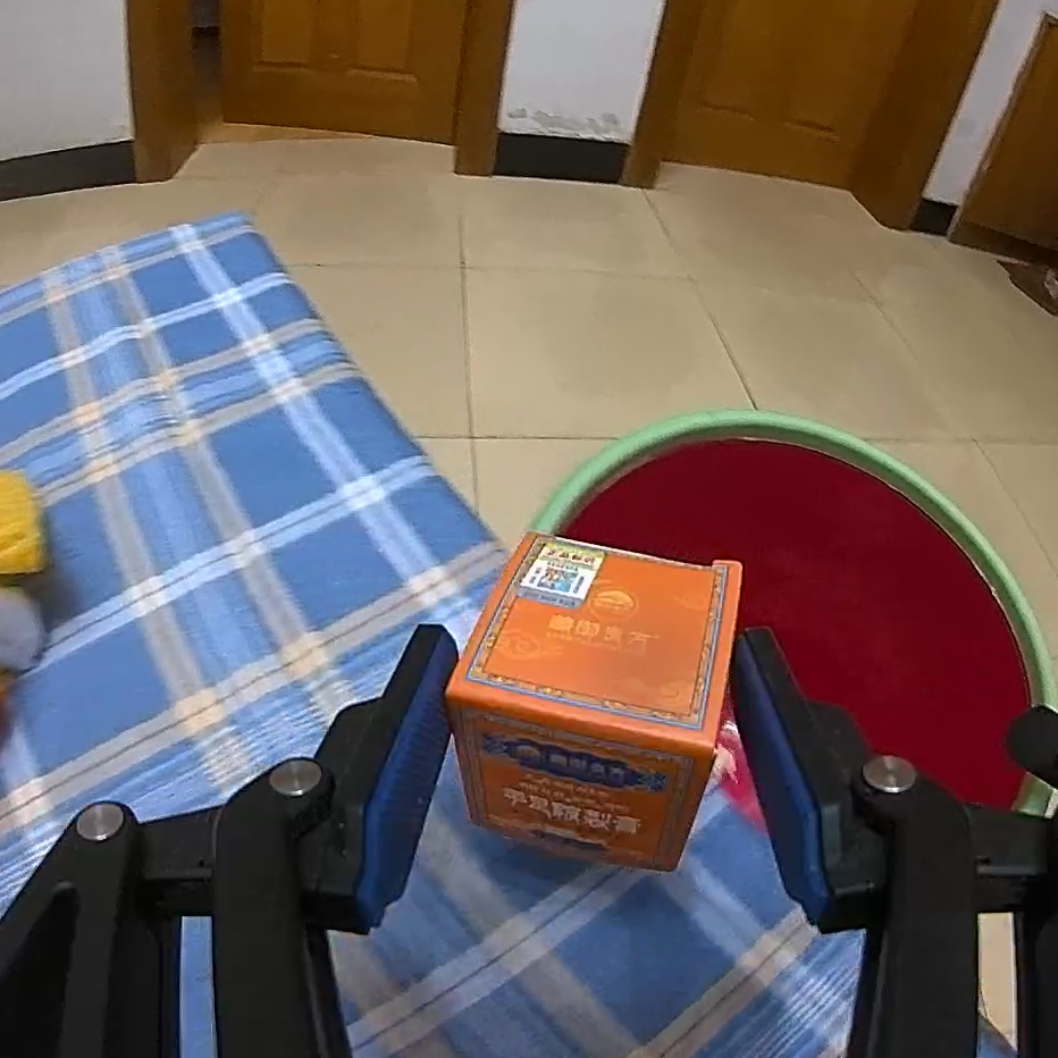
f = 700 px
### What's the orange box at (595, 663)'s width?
About 4.2 cm.

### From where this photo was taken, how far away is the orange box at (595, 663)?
About 10.9 cm.

